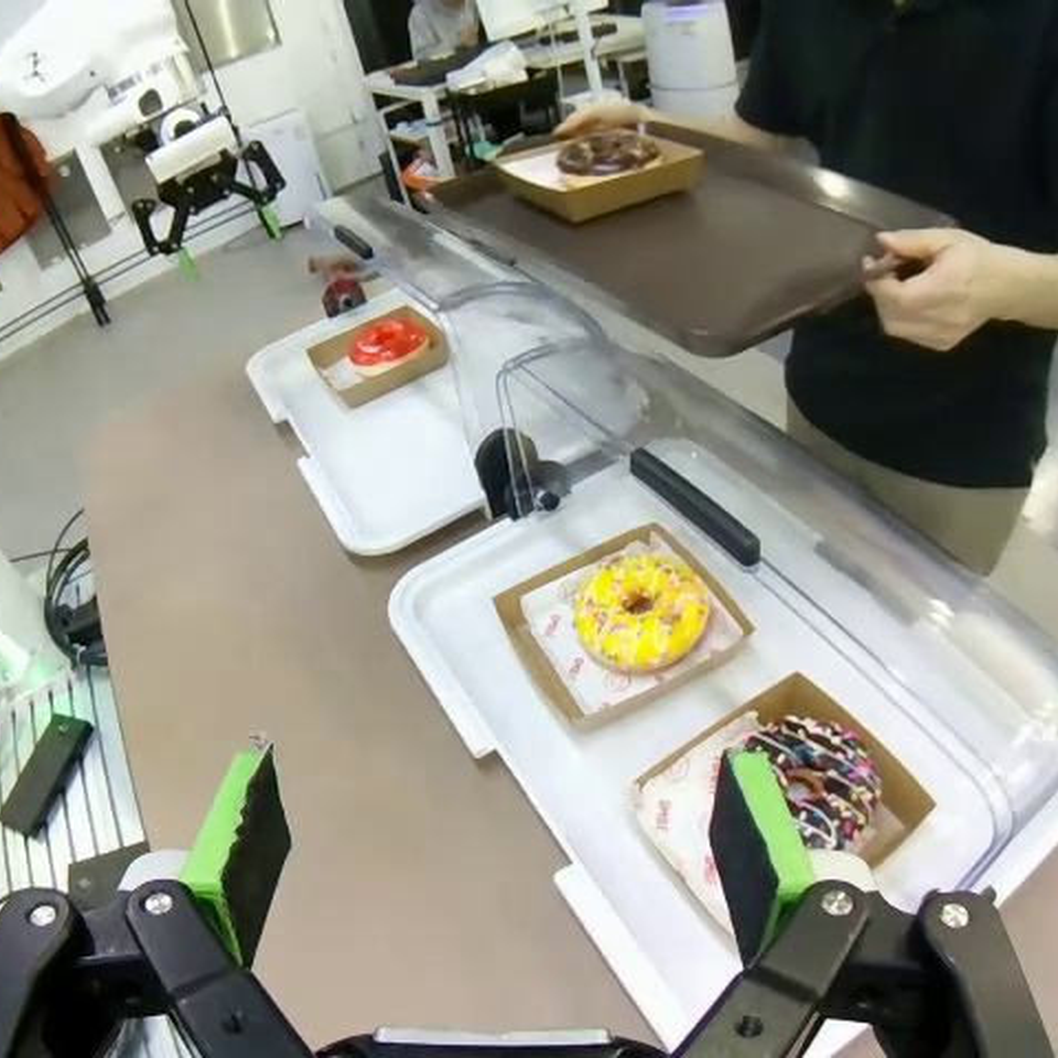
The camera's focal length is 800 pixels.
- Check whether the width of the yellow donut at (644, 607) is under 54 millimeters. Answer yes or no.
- No
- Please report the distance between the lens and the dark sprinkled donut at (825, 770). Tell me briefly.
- Depth: 420 millimeters.
